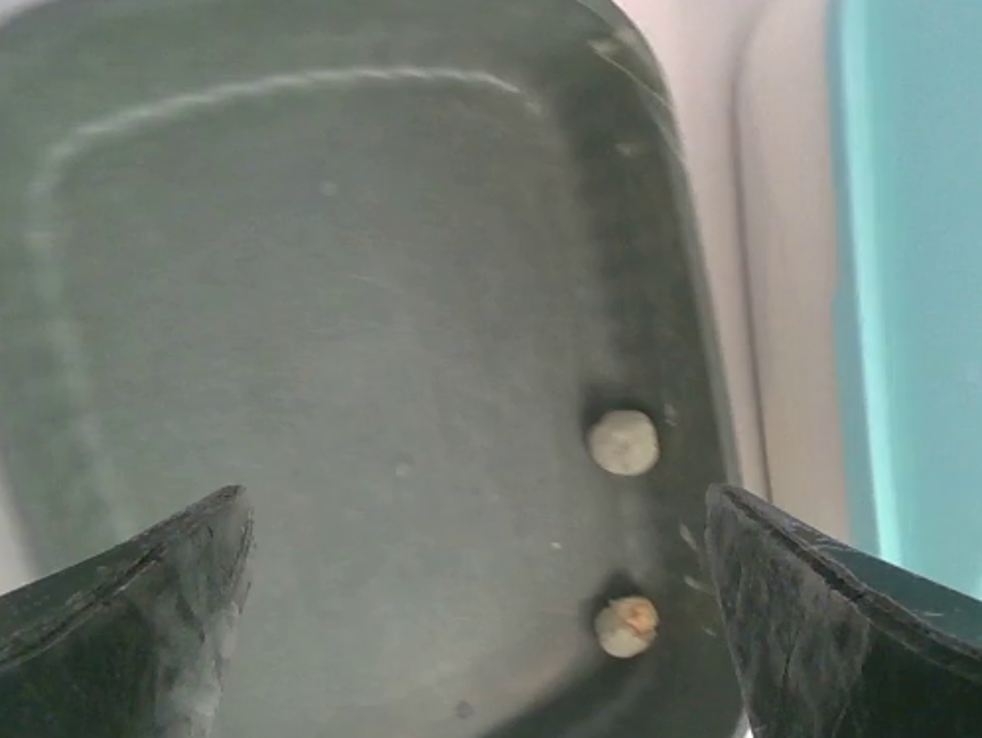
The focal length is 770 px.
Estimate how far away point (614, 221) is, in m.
0.34
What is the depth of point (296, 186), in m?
0.30
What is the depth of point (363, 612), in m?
0.33
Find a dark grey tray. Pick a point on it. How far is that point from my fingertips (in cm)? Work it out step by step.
Where the fingertips would meet: at (477, 505), depth ≈ 14.9 cm
Dark grey tray: at (328, 231), depth ≈ 30.5 cm
Ahead = object depth - fingertip depth = 30.5 - 14.9 = 15.6 cm
Right of the fingertips ≈ -6.2 cm
Down from the fingertips ≈ -8.9 cm
Distance = √(ahead² + right² + down²) = √(15.6² + (-6.2)² + (-8.9)²) = 19.0 cm
